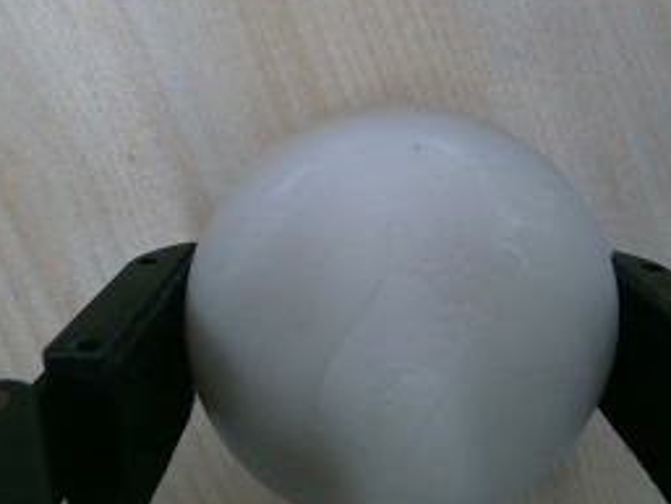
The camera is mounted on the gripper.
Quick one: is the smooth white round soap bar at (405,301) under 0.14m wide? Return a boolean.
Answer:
True
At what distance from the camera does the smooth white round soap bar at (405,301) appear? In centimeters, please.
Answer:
Roughly 7.3cm from the viewpoint.
